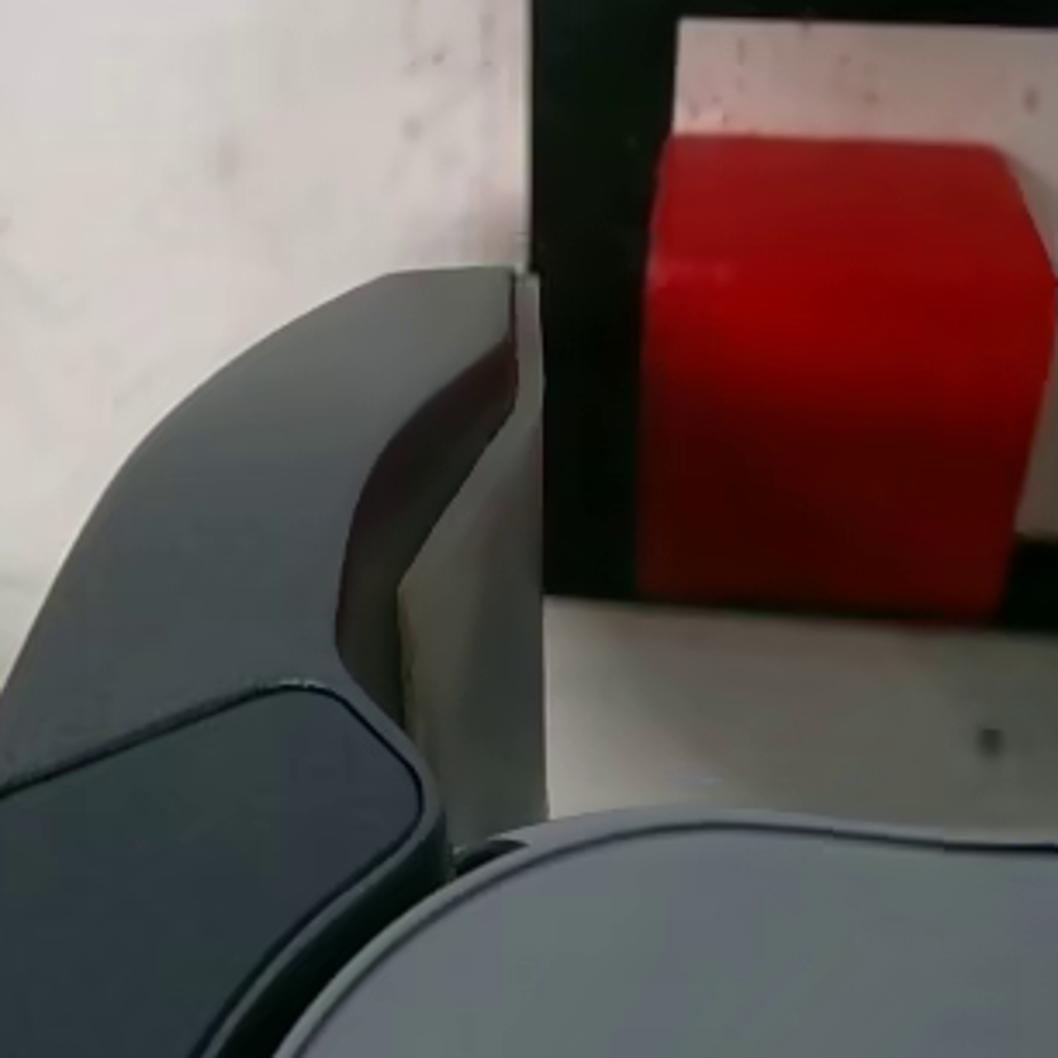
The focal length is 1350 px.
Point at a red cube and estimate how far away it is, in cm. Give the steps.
Position in the image: (852, 295)
Edges: (640, 365), (1041, 385)
Apparent span = √((1041 - 640)² + (385 - 365)²) = 401 px
Actual span ≈ 3.8 cm
Distance from the camera = focal length · actual span / apparent span = 1350 · 3.8 / 401 = 12.8 cm
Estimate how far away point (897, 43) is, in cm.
15.8
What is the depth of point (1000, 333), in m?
0.126
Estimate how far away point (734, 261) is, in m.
0.132
